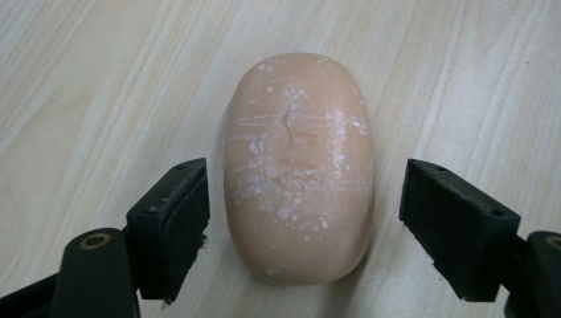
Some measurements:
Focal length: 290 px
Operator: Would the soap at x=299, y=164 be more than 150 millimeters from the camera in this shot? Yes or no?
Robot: no
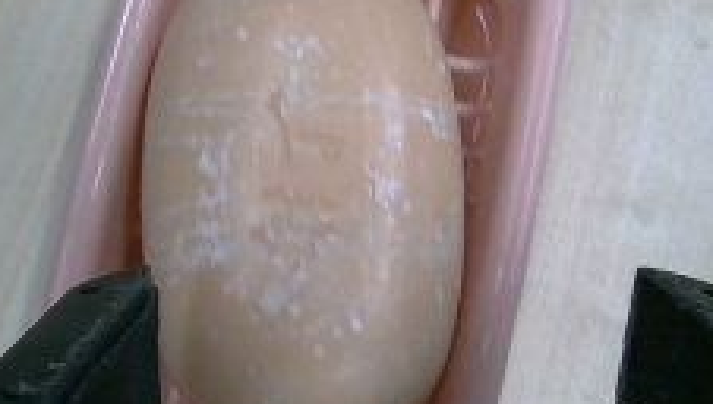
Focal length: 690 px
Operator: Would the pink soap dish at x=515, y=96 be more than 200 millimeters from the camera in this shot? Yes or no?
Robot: no
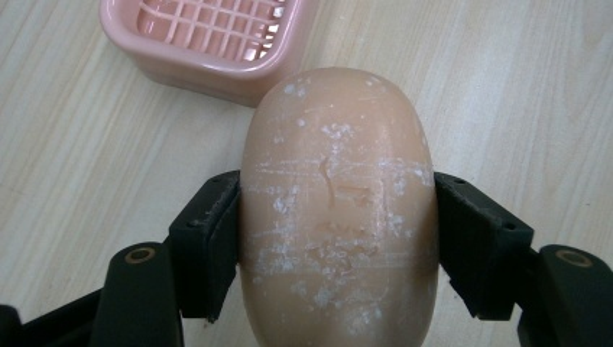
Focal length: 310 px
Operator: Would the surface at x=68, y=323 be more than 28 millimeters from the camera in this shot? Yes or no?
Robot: yes
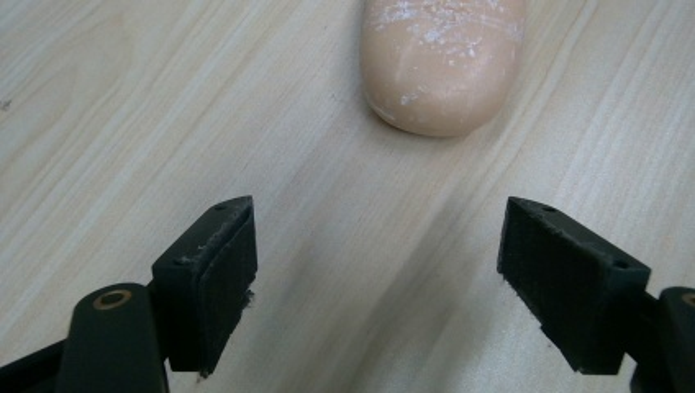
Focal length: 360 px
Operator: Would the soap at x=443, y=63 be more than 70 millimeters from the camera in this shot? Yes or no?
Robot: yes
